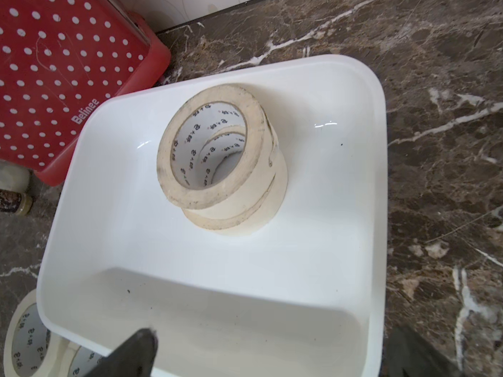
<question>The red polka-dot toaster @ (x=33, y=54) — how far ahead of the fingertips along the approach axis?
(a) 252 mm
(b) 447 mm</question>
<answer>(a) 252 mm</answer>
<question>how far to strafe and how far to raise or lower to aim at the red polka-dot toaster @ (x=33, y=54)
(a) 277 mm right, then 105 mm down
(b) 277 mm right, then 105 mm up
(c) 277 mm left, then 105 mm down
(d) 277 mm left, then 105 mm up</question>
<answer>(d) 277 mm left, then 105 mm up</answer>
